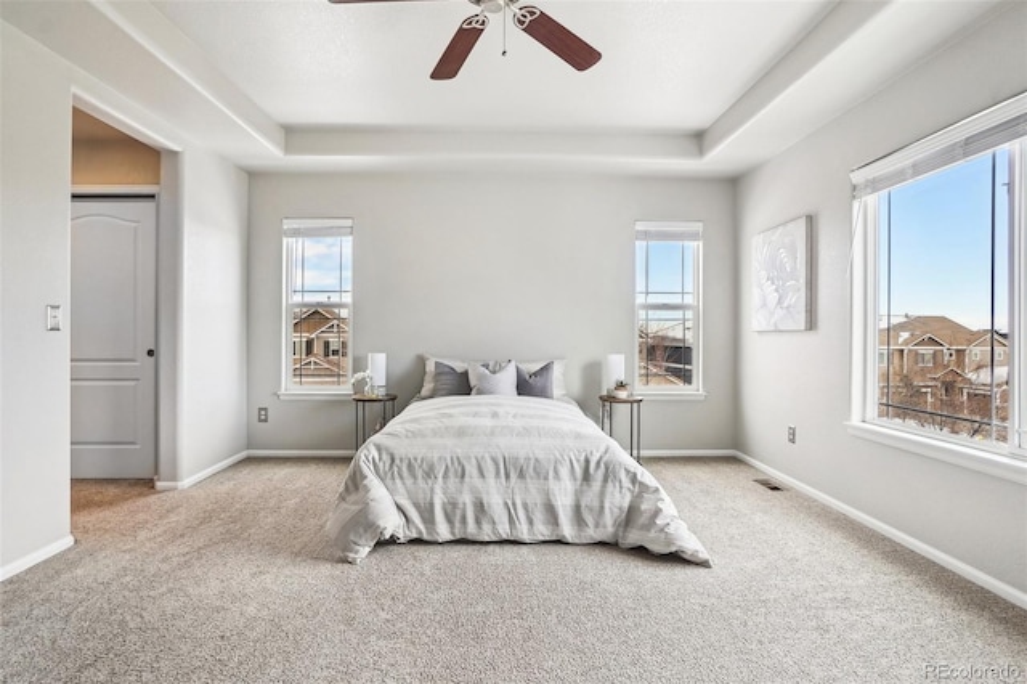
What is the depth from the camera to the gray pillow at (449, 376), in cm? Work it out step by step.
Edges: (432, 389), (471, 389)
True size parallel to the image plane ≈ 32.6 cm
Size in pixels = 471 − 432 = 39 px
Focal length ≈ 530 px
Distance from the camera = focal length × true size / size in pixels = 530 × 32.6 / 39 = 443.0 cm
